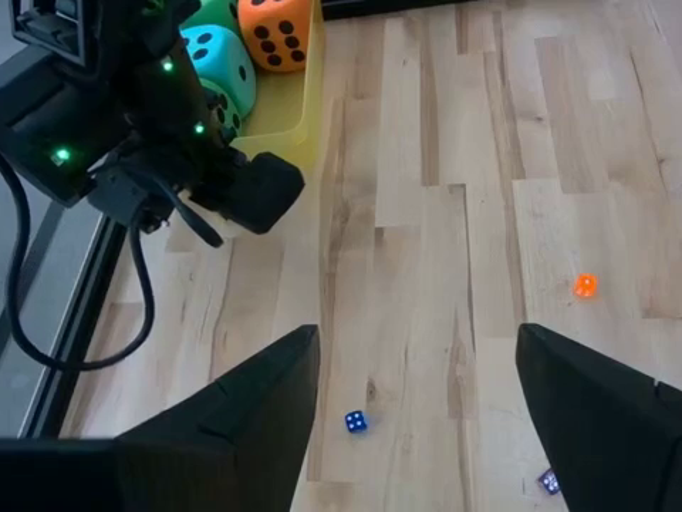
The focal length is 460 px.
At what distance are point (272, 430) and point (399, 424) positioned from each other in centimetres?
30.0

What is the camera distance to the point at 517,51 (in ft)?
1.654

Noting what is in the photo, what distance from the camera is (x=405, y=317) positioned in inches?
15.34

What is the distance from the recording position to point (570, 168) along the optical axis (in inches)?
16.45

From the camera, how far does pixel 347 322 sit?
1.316ft

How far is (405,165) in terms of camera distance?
0.466 m

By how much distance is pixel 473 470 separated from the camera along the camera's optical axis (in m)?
0.322

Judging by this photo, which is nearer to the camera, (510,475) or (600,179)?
(510,475)

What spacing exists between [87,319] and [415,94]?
16.07 inches

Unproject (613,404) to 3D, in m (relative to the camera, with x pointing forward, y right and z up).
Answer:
(0.067, 0.042, -0.023)

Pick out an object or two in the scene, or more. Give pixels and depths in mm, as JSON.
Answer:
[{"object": "teal die", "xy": [220, 64], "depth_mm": 492}, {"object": "orange-red die", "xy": [277, 33], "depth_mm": 528}]

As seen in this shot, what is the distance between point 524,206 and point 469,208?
50mm

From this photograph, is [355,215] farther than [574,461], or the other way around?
[355,215]

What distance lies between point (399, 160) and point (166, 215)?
23.4 cm

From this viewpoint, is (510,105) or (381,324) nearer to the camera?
(381,324)

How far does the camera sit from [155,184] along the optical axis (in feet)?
1.116

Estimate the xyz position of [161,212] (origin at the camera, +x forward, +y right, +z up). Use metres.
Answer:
(0.348, -0.130, 0.032)

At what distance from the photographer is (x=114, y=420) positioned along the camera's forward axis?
0.411 metres
